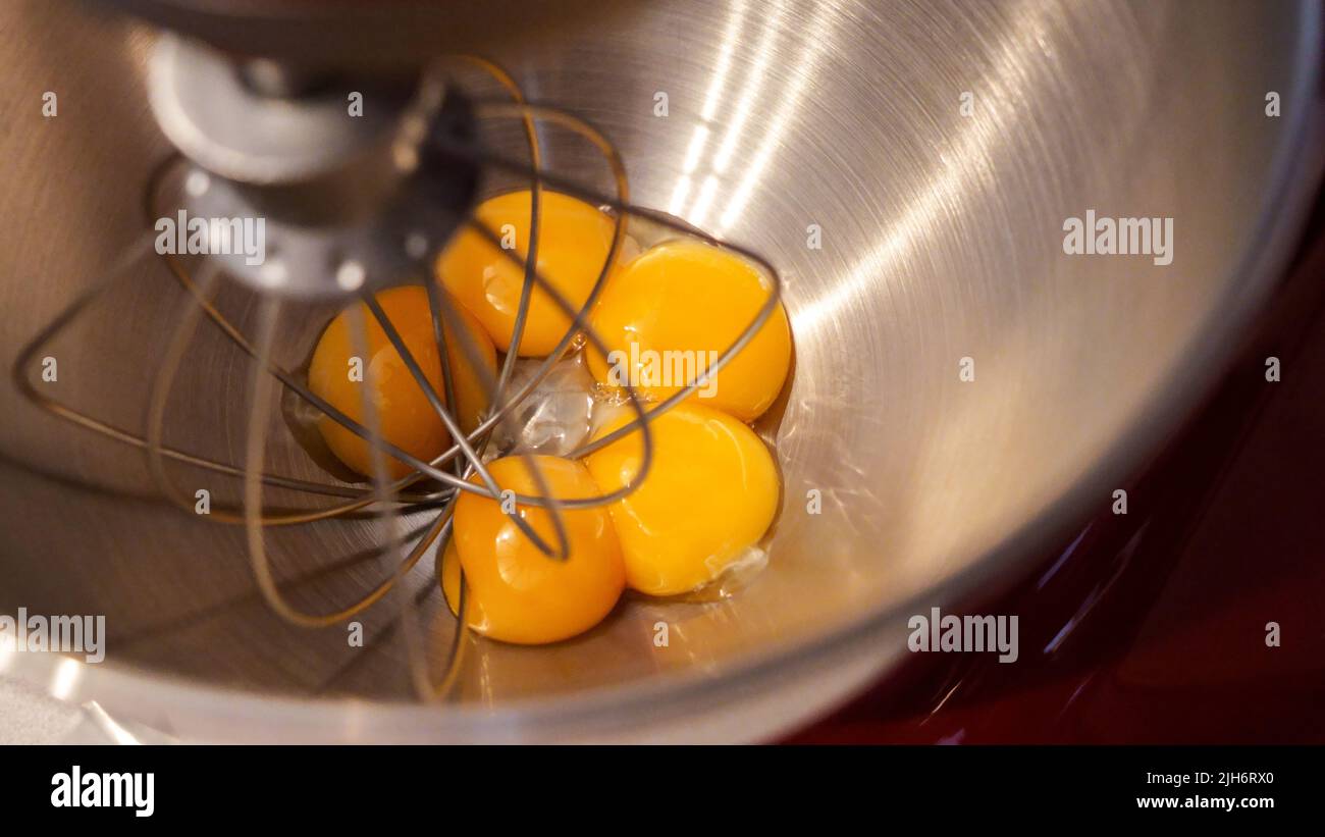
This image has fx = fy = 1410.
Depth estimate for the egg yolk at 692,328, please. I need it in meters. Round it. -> 0.27 m.
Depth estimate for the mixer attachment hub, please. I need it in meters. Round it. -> 0.17 m.
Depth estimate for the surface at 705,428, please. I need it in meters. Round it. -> 0.26 m.
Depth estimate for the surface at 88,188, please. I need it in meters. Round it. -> 0.23 m.
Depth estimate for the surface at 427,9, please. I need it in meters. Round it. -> 0.14 m.
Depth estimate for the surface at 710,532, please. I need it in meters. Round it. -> 0.25 m.
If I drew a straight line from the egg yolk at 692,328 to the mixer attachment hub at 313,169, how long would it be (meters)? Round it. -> 0.11 m.
